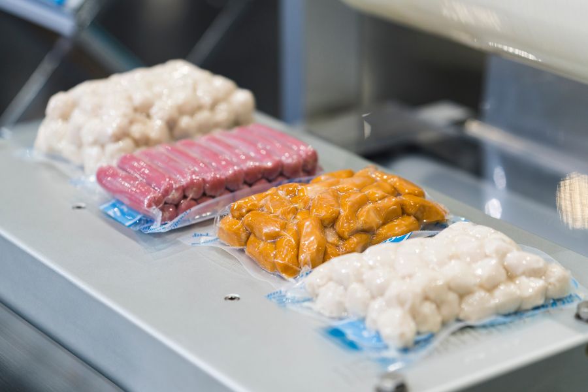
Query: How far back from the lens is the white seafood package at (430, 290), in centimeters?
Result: Roughly 111.4 cm.
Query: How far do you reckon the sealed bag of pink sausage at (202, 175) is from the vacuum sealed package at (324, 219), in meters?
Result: I get 0.174 m.
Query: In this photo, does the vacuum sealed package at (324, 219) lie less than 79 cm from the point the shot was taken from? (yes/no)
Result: No.
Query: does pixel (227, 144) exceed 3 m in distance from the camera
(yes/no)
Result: No.
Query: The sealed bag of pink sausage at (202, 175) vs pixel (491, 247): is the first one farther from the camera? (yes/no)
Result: Yes.
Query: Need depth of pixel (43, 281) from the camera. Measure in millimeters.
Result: 1247 mm or so.
